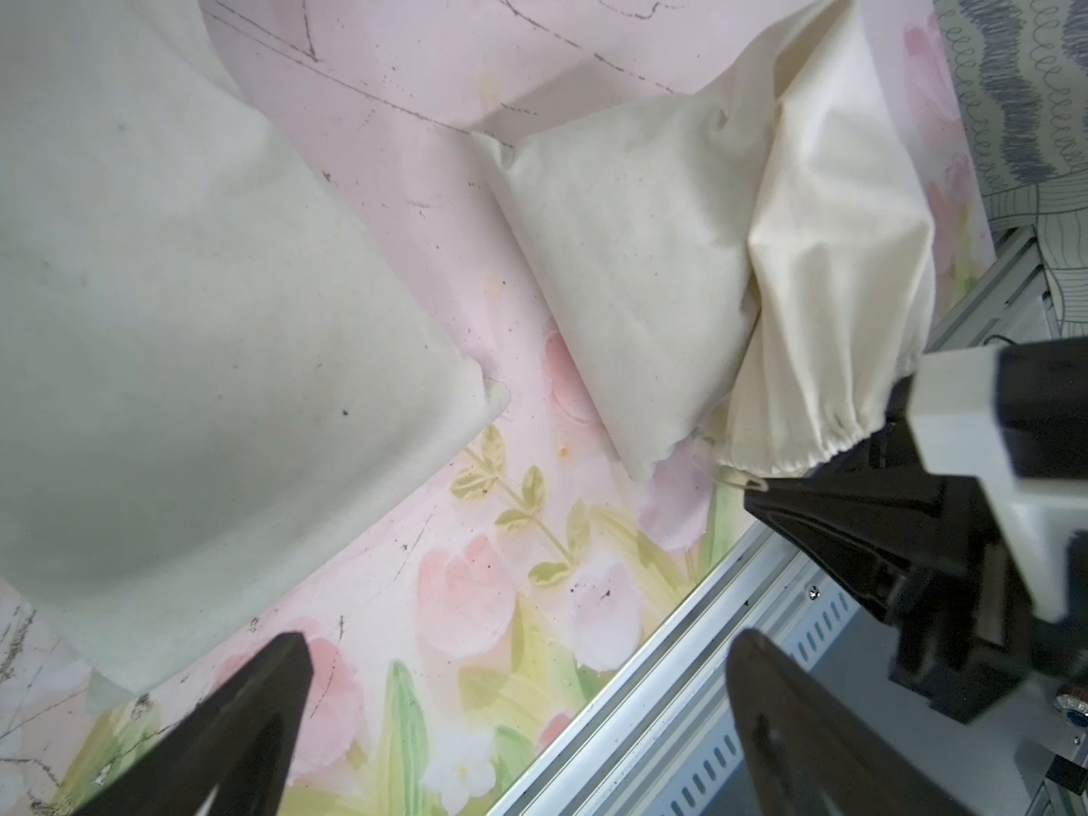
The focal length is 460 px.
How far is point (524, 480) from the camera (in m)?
0.263
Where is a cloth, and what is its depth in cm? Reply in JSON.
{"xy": [723, 225], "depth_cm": 18.7}
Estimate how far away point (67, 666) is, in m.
0.187
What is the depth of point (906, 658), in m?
0.199
